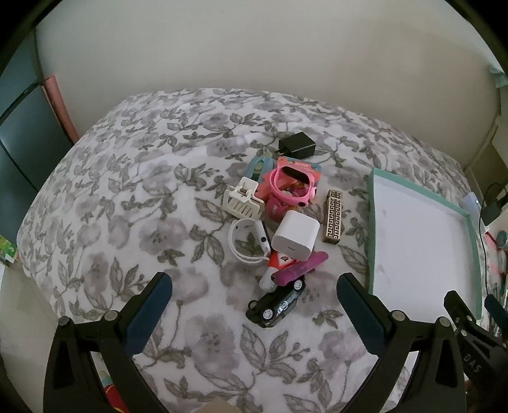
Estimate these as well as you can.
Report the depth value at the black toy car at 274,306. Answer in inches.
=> Around 7.0 in.
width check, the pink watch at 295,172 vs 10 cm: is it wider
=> no
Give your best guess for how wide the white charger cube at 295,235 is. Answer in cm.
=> About 4.2 cm, judging by the image.
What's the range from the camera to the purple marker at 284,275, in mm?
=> About 182 mm from the camera.
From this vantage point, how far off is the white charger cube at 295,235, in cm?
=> Roughly 19.8 cm from the viewpoint.
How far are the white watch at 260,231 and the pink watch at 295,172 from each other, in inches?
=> Straight line: 3.6 in.
